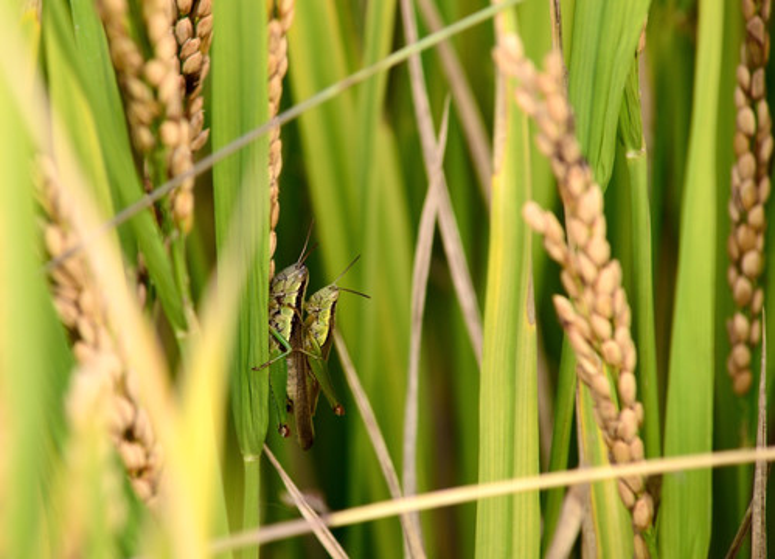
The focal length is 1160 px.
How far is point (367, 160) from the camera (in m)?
0.190
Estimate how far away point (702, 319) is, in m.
0.165
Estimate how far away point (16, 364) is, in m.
0.119
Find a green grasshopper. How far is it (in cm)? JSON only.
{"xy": [286, 323], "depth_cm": 22.2}
